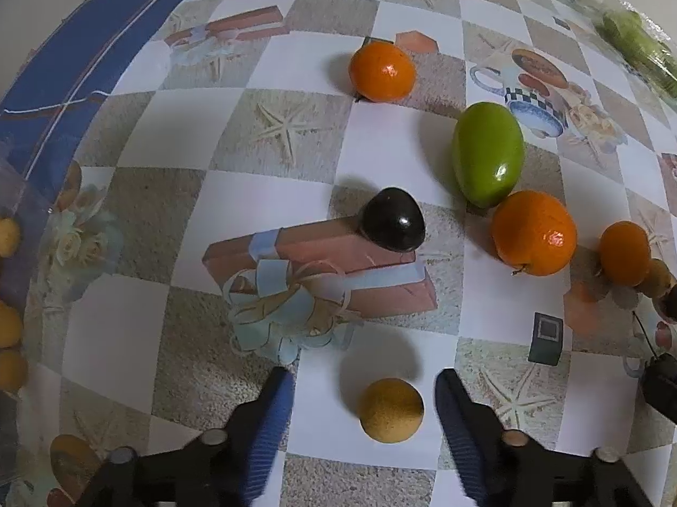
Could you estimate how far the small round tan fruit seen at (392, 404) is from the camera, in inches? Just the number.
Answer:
4.5
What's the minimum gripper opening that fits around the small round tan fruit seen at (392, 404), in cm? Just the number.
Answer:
2.4
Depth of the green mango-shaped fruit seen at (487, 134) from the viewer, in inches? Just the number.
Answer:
5.2
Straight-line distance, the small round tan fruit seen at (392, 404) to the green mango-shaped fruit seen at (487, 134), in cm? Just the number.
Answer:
12.3
